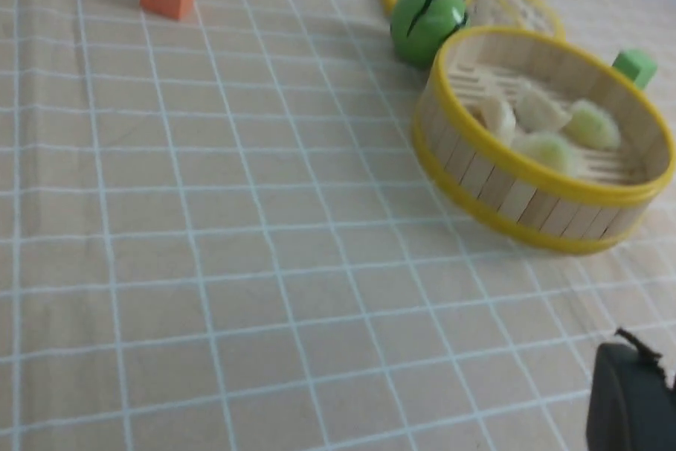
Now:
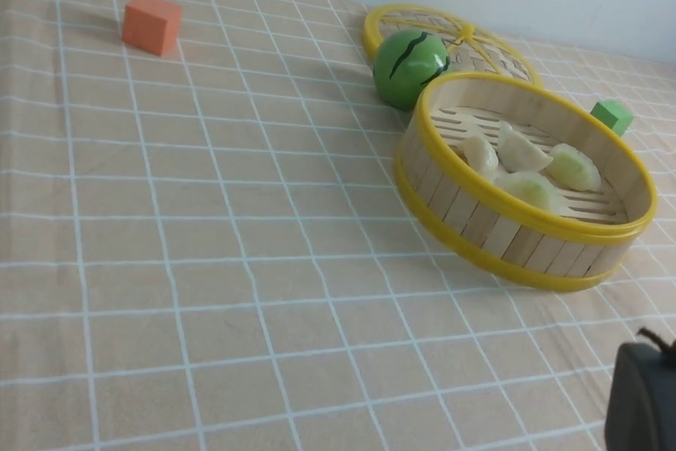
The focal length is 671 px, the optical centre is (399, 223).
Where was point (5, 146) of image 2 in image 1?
[30, 119]
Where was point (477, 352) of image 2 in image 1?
[492, 316]
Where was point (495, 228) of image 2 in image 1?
[511, 193]
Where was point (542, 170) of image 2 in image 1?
[561, 129]
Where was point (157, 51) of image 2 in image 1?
[175, 16]
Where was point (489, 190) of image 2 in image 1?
[505, 153]
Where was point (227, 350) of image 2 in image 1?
[249, 318]
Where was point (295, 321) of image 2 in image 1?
[314, 289]
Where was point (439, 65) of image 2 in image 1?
[457, 19]
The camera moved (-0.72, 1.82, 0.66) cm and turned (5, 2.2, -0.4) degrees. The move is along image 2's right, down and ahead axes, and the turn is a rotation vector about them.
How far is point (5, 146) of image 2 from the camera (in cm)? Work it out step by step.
Same point in image 1: (30, 119)
Lens distortion: small
Without the rotation = (30, 119) rotated by (-5, -2.2, 0.4) degrees = (0, 174)
Parallax in y = 174 - 146 = 28 px
Pixels from centre = 174 - 223 = -49 px
Depth = (focal length × move down - pixels from centre × move ahead) / parallax = (671 × 1.82 - (-49) × 0.66) / 28 = (1221.22 - (-32.34)) / 28 = 1253.56 / 28 = 44.8 cm
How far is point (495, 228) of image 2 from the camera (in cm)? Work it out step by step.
Same point in image 1: (511, 193)
Lens distortion: small
Without the rotation = (511, 193) rotated by (-5, -2.2, 0.4) degrees = (485, 252)
Parallax in y = 252 - 228 = 24 px
Pixels from centre = 252 - 223 = 29 px
Depth = (focal length × move down - pixels from centre × move ahead) / parallax = (671 × 1.82 - 29 × 0.66) / 24 = (1221.22 - 19.14) / 24 = 1202.08 / 24 = 50.1 cm
